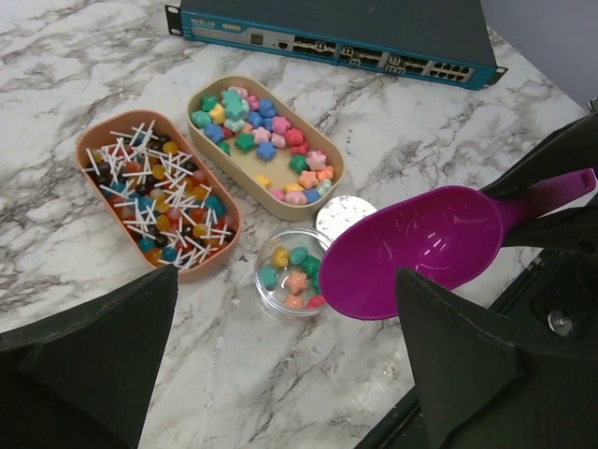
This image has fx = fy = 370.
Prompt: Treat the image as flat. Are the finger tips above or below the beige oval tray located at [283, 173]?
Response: Below.

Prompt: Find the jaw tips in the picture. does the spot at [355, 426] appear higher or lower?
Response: Lower.

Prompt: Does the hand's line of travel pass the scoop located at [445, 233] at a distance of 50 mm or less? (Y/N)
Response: N.

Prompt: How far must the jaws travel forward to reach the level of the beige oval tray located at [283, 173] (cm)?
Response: 24.7 cm.

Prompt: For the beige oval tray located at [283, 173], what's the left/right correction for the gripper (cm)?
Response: Left: 1.5 cm.

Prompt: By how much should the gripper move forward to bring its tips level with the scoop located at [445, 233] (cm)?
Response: 6.7 cm.

